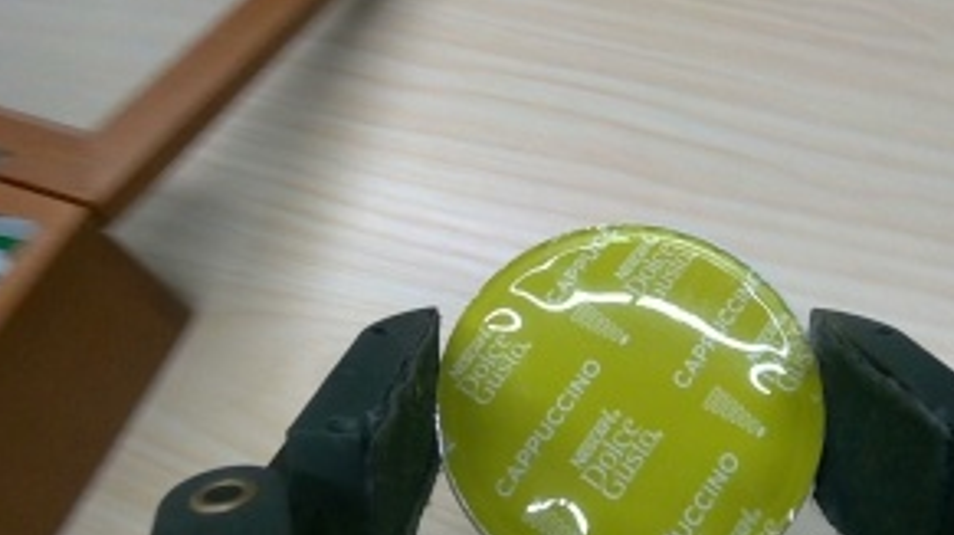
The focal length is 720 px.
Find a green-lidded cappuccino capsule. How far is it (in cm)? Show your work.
Pixel: (634, 411)
Opposite edges: (440, 413), (821, 413)
Apparent size = 821 − 440 = 381 px
Actual size ≈ 4.8 cm
Depth = focal length × actual size ÷ apparent size = 720 × 4.8 ÷ 381 = 9.1 cm
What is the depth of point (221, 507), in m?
0.06
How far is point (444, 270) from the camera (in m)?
0.20
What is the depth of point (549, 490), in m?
0.09
